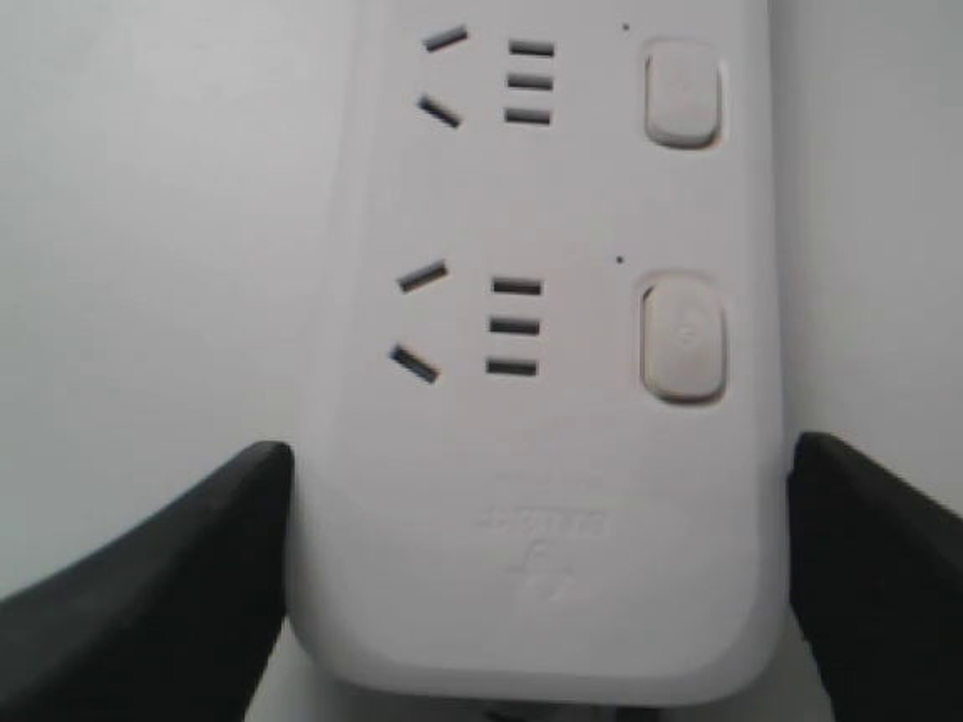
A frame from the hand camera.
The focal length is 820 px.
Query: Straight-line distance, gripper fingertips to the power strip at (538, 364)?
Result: Around 2.5 centimeters, I'd say.
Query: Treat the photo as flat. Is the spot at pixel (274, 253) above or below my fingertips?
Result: In the photo, the spot at pixel (274, 253) is above the fingertips.
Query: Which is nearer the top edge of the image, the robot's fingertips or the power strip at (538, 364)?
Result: The power strip at (538, 364) is nearer the top of the image than the robot's fingertips.
